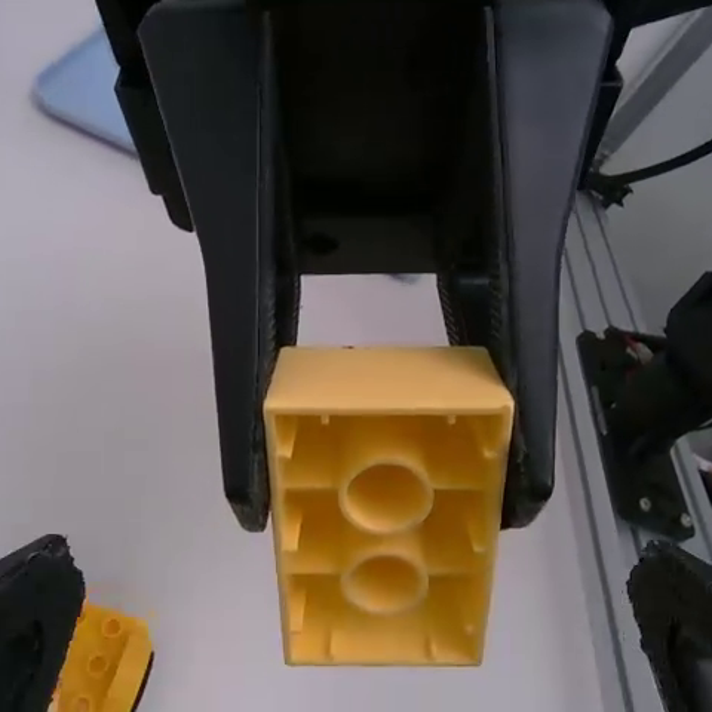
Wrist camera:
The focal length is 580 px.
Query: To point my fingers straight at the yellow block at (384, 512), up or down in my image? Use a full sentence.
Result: For the jaws to point directly at the yellow block at (384, 512), the camera frame direction is up.
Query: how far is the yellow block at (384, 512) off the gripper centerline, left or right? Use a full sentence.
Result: The left-right offset of the yellow block at (384, 512) with respect to the end effector is 0.4 centimeters right.
